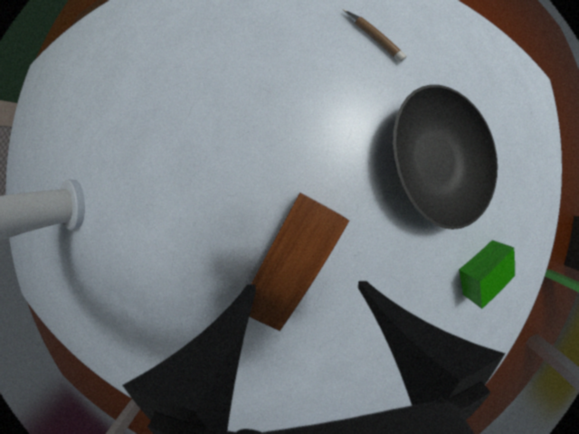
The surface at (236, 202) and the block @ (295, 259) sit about 4in from each other.
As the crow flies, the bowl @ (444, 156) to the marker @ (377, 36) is 7in.
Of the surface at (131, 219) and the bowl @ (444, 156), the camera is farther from the surface at (131, 219).
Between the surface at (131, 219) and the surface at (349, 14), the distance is 16in.
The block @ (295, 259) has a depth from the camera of 7in.
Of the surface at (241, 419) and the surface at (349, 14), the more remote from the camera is the surface at (241, 419).
